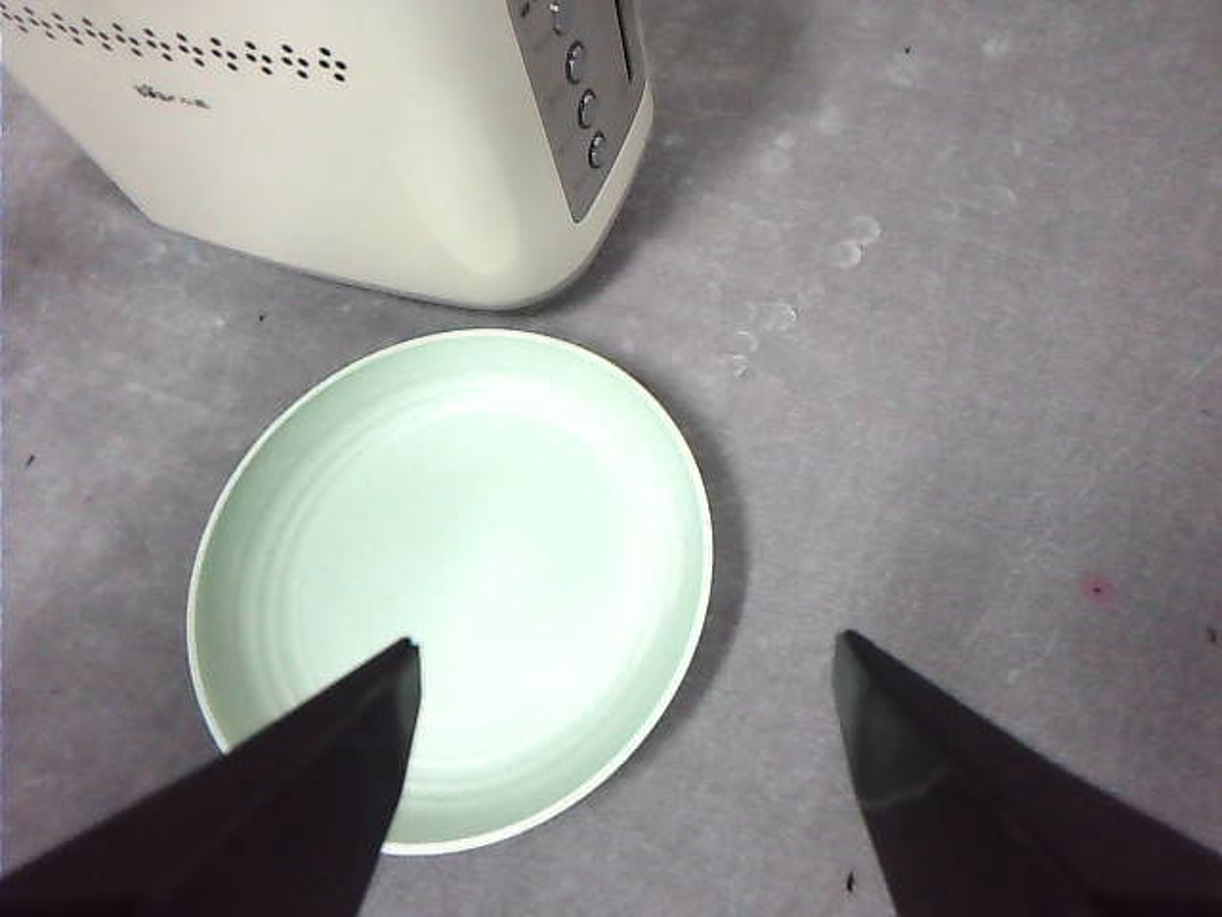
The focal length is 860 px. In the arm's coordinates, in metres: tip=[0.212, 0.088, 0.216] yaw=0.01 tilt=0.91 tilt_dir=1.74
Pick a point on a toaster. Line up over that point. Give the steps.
Toaster: pixel (440, 151)
Going straight down, the gripper lands at: (741, 828)
Error right in the picture ~ -0.079 m
Error up in the picture ~ 0.198 m
Picture right, in the arm's axes = (cos(yaw), sin(yaw)) = (cos(0.01), sin(0.01)) = (1.000, 0.010)
Picture up, in the arm's axes = (-sin(yaw), cos(yaw)) = (-0.010, 1.000)
Move = error right * picture right + error up * picture up = -0.079 * (1.000, 0.010) + 0.198 * (-0.010, 1.000) = (-0.081, 0.197) m
Goal = tip + move = (0.212, 0.088) + (-0.081, 0.197) = (0.131, 0.285) m
Distance to move = sqrt((-0.081)**2 + 0.197**2) = 0.213 m
Already lined up (within 0.02 m)? 0.213 >= 0.02, so no
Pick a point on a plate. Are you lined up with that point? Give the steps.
Plate: pixel (482, 495)
Going straight down, the gripper lands at: (741, 828)
Error right in the picture ~ -0.098 m
Error up in the picture ~ 0.126 m
Picture right, in the arm's axes = (cos(yaw), sin(yaw)) = (cos(0.01), sin(0.01)) = (1.000, 0.010)
Picture up, in the arm's axes = (-sin(yaw), cos(yaw)) = (-0.010, 1.000)
Move = error right * picture right + error up * picture up = -0.098 * (1.000, 0.010) + 0.126 * (-0.010, 1.000) = (-0.099, 0.125) m
Goal = tip + move = (0.212, 0.088) + (-0.099, 0.125) = (0.113, 0.213) m
Distance to move = sqrt((-0.099)**2 + 0.125**2) = 0.159 m
Lined up (within 0.02 m)? 0.159 >= 0.02, so no
